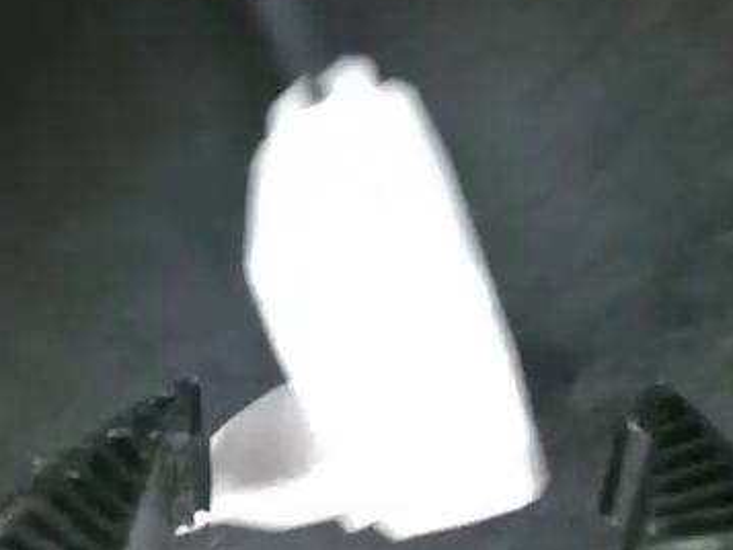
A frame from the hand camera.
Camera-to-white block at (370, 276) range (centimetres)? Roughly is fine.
Roughly 12 cm.

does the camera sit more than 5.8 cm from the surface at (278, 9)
Yes.

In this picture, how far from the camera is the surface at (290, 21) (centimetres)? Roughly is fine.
Roughly 11 cm.

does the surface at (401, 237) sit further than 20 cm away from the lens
No.

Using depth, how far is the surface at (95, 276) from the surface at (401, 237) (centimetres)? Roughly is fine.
Roughly 5 cm.

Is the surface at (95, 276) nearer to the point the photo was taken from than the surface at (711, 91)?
No.

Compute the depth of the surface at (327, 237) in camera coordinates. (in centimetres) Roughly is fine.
Roughly 12 cm.

